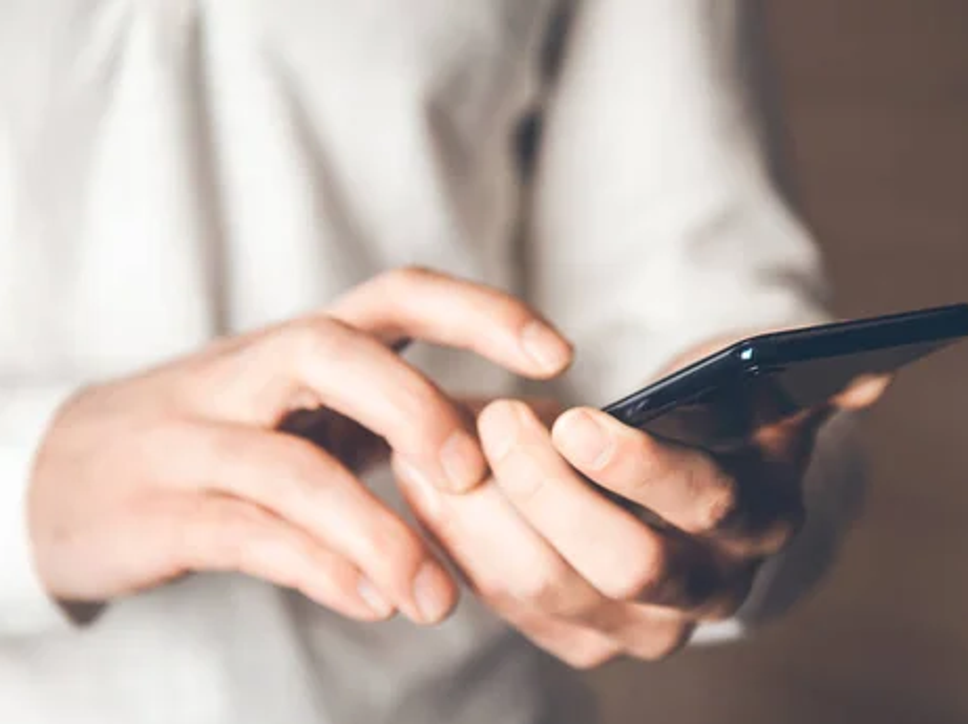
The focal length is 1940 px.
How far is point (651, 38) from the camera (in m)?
0.791
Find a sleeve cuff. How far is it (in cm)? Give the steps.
Position in the image: (11, 519)
Edges: (11, 632), (17, 395)
Apparent size = √((17 - 11)² + (632 - 395)²) = 237 px
Actual size ≈ 7.9 cm
Distance from the camera = focal length · actual size / apparent size = 1940 · 7.9 / 237 = 64.7 cm
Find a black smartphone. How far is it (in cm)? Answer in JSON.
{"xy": [786, 376], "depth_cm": 55.8}
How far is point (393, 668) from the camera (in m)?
0.759
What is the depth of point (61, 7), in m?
0.692
